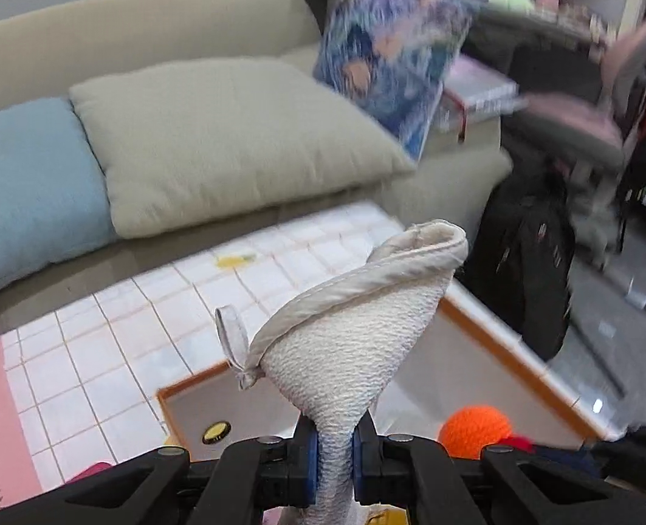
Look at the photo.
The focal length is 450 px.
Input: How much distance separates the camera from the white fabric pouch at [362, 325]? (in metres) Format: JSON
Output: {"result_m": 0.132}
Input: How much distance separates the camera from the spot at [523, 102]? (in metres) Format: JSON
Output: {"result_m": 0.916}
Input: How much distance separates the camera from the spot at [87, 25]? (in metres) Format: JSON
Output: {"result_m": 0.881}
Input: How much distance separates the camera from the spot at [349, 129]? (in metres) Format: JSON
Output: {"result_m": 0.628}
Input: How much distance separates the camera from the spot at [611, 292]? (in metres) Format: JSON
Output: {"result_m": 1.193}
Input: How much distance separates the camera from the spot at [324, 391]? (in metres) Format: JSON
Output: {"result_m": 0.124}
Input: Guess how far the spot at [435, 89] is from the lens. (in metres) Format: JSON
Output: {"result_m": 0.739}
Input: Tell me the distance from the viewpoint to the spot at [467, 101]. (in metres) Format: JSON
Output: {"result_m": 0.804}
